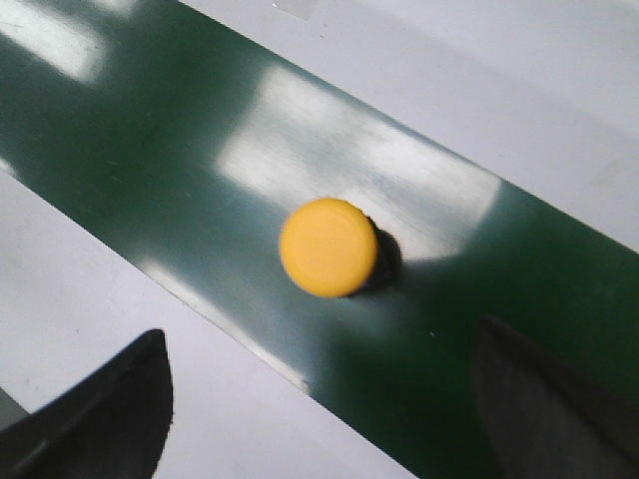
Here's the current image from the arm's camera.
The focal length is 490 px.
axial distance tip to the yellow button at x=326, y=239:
5.6 centimetres.
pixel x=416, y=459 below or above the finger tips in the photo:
Below.
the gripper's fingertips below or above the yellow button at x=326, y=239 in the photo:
Below.
